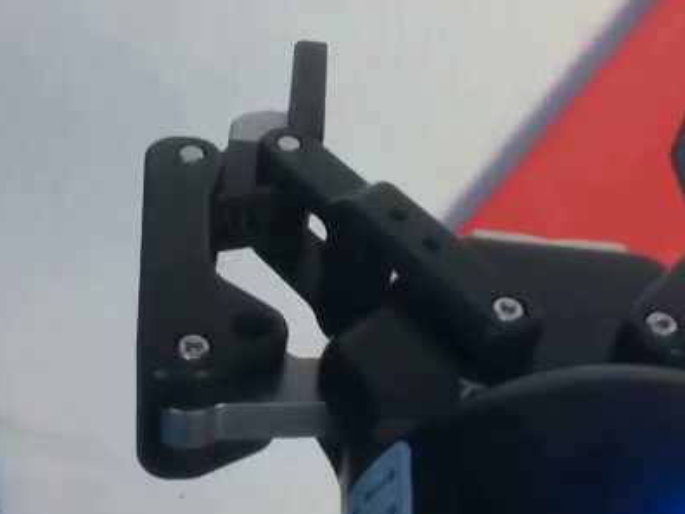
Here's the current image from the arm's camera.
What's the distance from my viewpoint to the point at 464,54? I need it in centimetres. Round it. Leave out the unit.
48
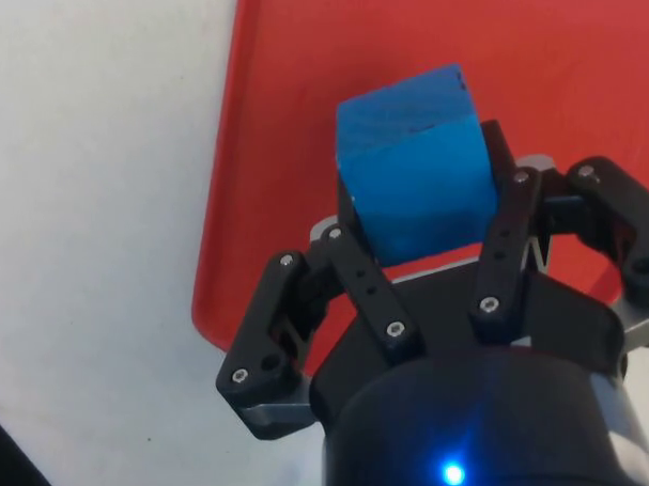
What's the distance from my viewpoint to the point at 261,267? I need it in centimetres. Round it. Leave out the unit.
42
